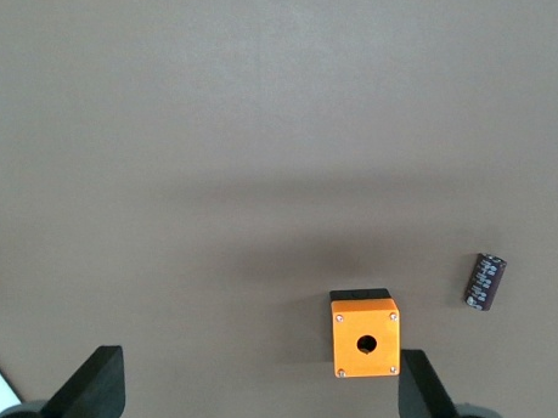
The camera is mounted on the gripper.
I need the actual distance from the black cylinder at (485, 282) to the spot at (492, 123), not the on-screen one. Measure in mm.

roughly 184 millimetres

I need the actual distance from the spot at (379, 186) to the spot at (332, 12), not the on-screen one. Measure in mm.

roughly 201 millimetres

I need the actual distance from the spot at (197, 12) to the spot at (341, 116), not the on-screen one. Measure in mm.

roughly 194 millimetres

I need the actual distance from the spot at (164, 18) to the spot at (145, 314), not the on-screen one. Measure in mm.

roughly 349 millimetres

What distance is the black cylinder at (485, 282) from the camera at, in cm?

roughly 54.0 centimetres

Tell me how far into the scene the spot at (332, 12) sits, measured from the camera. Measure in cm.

roughly 50.1 centimetres

